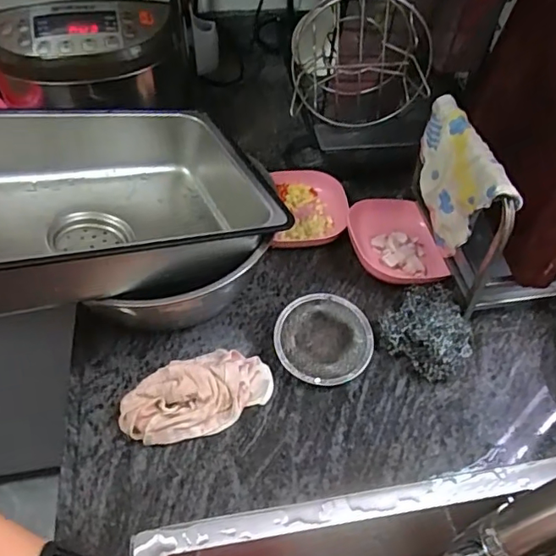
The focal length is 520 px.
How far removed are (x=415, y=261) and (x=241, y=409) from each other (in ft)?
0.967

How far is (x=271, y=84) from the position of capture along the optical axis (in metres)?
1.034

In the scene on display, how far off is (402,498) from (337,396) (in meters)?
0.119

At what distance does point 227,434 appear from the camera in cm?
53.0

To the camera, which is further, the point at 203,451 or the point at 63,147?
the point at 63,147

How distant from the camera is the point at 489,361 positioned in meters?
0.594

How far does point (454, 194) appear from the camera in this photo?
1.958 feet

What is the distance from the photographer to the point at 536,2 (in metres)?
0.610

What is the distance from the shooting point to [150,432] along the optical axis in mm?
512

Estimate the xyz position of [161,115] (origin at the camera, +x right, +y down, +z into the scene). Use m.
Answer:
(-0.144, -0.201, 0.649)

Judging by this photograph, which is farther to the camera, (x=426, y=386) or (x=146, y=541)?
(x=426, y=386)

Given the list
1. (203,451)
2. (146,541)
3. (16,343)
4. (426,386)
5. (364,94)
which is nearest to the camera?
(146,541)

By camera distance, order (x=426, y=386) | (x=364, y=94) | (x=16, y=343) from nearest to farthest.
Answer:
(x=426, y=386), (x=364, y=94), (x=16, y=343)

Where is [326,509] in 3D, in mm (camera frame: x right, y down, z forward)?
(45, 216, 484)

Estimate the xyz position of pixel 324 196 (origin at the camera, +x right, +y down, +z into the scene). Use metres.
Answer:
(0.068, -0.118, 0.761)

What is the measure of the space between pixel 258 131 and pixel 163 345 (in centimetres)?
46.2

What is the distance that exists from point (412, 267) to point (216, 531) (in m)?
0.384

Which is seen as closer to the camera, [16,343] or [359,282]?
[359,282]

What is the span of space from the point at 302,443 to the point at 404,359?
0.156 m

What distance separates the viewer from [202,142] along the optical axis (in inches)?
26.97

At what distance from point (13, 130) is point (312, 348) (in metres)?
0.408

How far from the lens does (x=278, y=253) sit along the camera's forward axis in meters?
0.692

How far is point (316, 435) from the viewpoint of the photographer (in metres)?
0.531
